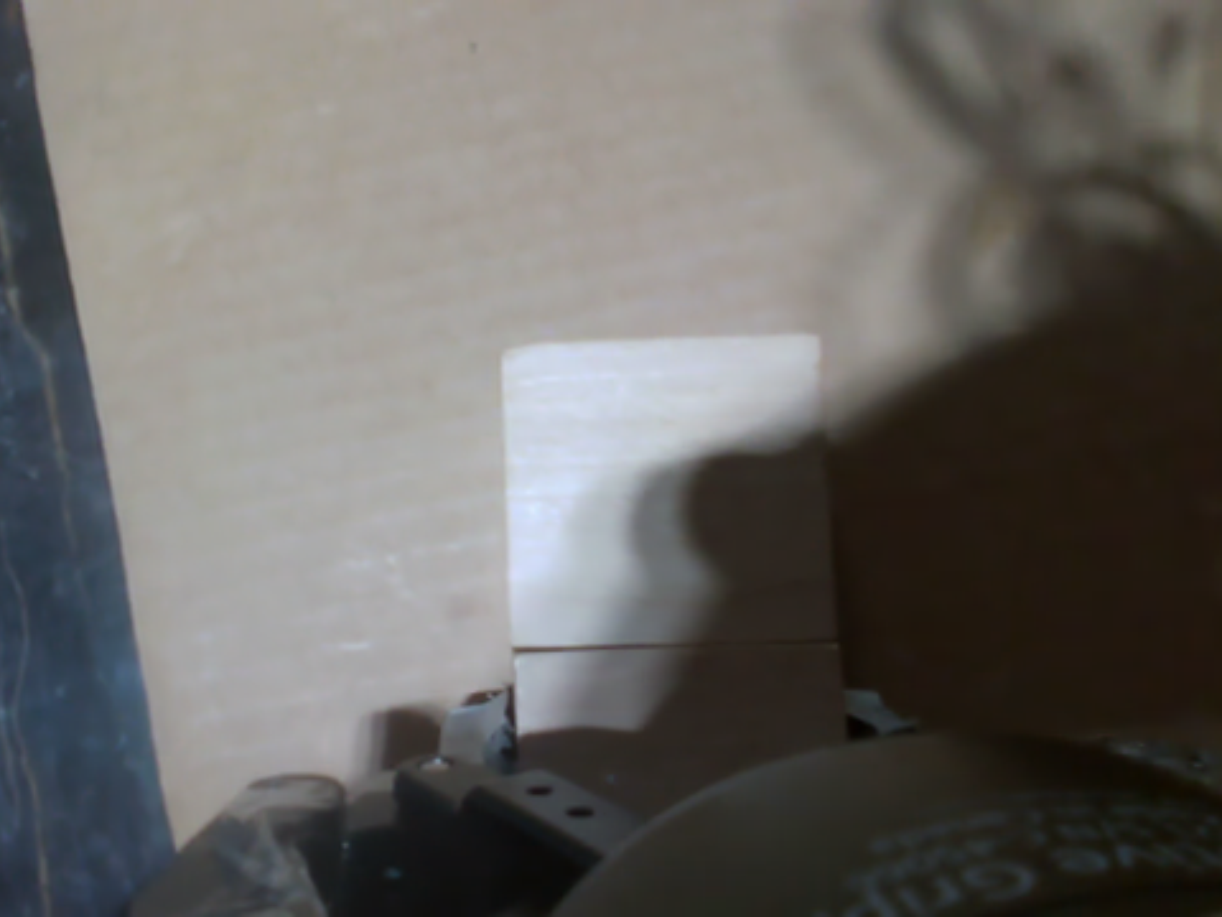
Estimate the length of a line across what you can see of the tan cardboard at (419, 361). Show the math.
Real size ≈ 15.3 cm
Edge pixels: (103, 419), (847, 285)
Size in pixels = √((847 − 103)² + (419 − 285)²) = 756 px
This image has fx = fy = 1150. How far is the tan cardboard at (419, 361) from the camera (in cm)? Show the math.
Depth = focal length × real size ÷ size in pixels = 1150 × 15.3 ÷ 756 = 23.3 cm
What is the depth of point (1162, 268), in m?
0.224
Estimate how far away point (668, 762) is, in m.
0.172
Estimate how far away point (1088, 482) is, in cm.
22.2
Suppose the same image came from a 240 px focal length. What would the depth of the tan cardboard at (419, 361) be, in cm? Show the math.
Depth = focal length × real size ÷ size in pixels = 240 × 15.3 ÷ 756 = 4.9 cm
